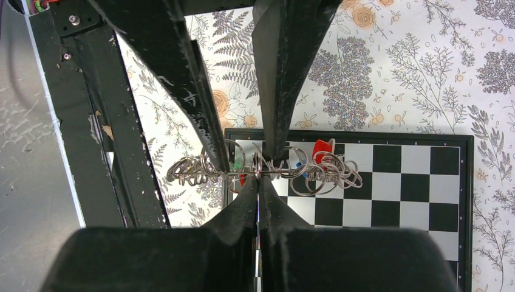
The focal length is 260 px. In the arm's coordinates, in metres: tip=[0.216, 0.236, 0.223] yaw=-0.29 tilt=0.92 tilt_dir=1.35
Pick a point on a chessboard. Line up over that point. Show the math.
Chessboard: at (413, 194)
Going straight down, the gripper lands at: (273, 169)
Gap right in the image ≈ 0.177 m
Gap up in the image ≈ -0.032 m
Image right, in the arm's axes = (cos(yaw), sin(yaw)) = (cos(-0.29), sin(-0.29)) = (0.958, -0.286)
Image up, in the arm's axes = (-sin(yaw), cos(yaw)) = (0.286, 0.958)
Move = gap right × image right + gap up × image up = 0.177 × (0.958, -0.286) + (-0.032) × (0.286, 0.958) = (0.160, -0.081) m
Target = tip + move = (0.216, 0.236) + (0.160, -0.081) = (0.376, 0.155) m
Length of the move = √(0.160² + (-0.081)²) = 0.179 m
Lined up before the move (within 0.02 m)? 0.179 ≥ 0.02, so no
